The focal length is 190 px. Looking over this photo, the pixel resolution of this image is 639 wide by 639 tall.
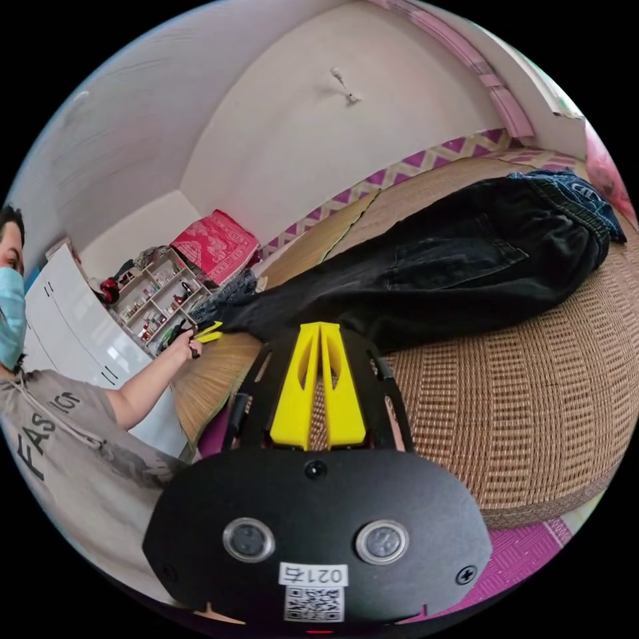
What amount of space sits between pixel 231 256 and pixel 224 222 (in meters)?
0.562

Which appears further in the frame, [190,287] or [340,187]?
[190,287]

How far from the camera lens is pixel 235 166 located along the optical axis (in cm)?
173.8

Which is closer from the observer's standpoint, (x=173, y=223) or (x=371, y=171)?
(x=371, y=171)

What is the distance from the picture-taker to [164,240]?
6.861 ft

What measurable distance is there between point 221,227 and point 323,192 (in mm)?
1576

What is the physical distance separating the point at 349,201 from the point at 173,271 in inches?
97.48

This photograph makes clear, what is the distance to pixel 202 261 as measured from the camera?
2.129 metres

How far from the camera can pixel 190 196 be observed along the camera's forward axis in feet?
7.504

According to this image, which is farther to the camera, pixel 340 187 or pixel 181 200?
pixel 181 200

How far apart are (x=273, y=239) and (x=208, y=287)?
3.767ft

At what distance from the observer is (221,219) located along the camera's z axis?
2283 millimetres

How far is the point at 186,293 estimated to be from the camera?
2.232 meters

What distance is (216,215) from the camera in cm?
224.3

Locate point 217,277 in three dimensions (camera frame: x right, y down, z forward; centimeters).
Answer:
(-139.0, -64.4, 223.2)

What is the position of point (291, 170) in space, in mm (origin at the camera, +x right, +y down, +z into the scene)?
(-329, -1665, 1610)

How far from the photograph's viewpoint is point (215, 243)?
7.333 ft

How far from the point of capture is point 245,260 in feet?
8.058

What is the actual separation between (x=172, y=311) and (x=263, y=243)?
5.243ft

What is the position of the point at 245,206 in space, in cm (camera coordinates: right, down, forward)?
(-104.1, -161.7, 215.5)

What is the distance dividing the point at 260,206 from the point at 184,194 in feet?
5.921
